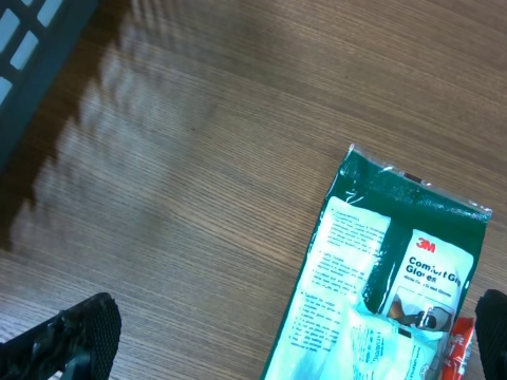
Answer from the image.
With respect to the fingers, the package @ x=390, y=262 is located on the right.
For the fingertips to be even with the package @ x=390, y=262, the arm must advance 0.15 metres.
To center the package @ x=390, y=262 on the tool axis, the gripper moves 0.07 metres to the right and 0.10 metres down.
